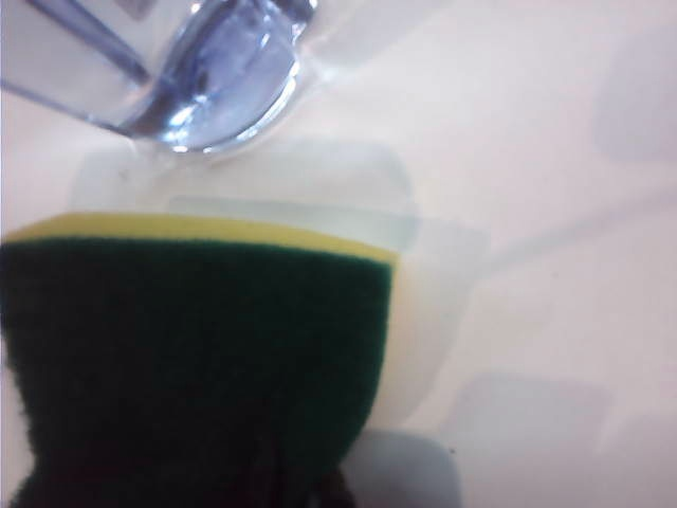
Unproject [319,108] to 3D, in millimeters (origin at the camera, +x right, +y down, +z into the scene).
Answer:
(-5, -31, 105)

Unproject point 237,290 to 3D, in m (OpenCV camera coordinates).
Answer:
(-0.023, 0.008, 0.104)

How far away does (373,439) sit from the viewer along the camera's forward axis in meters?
0.098

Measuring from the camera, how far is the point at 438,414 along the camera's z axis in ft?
0.313

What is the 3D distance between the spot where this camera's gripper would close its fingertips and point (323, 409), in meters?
0.007

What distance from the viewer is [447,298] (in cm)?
9.6

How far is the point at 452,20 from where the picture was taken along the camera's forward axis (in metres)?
0.099

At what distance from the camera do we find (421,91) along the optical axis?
3.92 inches

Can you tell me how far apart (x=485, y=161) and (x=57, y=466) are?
116 mm

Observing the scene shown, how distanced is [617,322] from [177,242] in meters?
0.092

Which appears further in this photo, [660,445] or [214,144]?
[214,144]

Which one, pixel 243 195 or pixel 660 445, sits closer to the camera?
pixel 660 445

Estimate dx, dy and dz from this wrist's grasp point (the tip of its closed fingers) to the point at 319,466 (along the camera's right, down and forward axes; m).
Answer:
(0.004, 0.002, -0.007)

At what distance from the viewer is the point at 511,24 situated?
0.314ft

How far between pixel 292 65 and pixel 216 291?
0.173 feet

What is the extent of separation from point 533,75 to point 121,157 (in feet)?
0.310

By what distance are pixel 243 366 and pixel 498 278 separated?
2.17 inches

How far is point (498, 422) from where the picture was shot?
0.304 feet

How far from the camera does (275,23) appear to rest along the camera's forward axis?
0.108 metres

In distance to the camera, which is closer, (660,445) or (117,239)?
(660,445)

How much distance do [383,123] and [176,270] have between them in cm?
5.6

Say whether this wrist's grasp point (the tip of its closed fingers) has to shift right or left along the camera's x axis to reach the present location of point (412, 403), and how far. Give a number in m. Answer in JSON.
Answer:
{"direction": "right", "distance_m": 0.022}

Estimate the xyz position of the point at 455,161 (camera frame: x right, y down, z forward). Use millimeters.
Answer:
(22, -18, 97)

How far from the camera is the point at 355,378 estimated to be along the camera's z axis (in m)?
0.096
